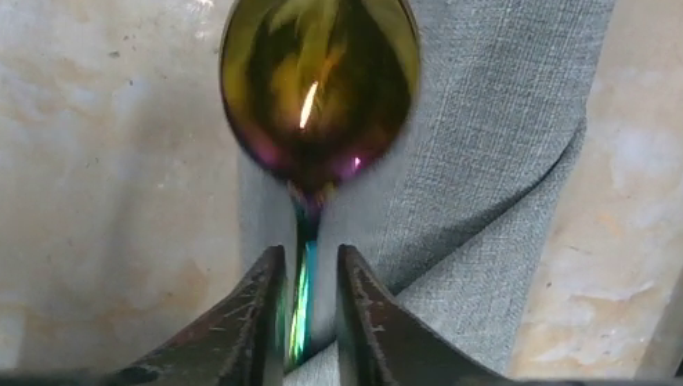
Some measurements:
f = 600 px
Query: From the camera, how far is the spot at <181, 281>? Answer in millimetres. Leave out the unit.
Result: 189
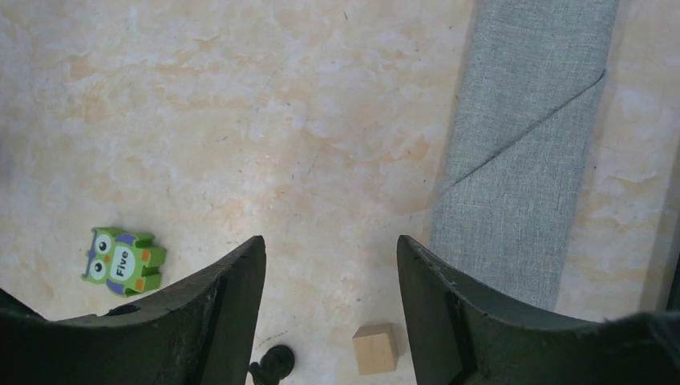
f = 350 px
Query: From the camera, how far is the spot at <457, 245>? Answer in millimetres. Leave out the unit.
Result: 218
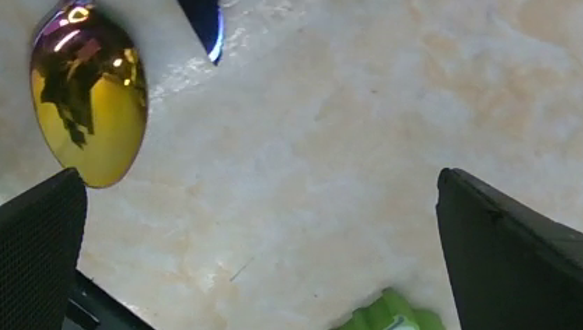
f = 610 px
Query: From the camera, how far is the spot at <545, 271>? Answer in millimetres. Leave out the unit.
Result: 95
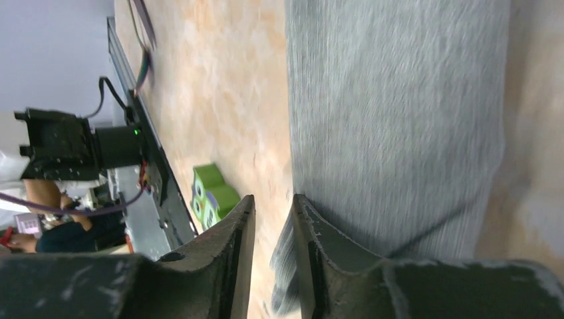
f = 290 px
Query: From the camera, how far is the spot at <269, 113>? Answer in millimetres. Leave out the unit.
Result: 170
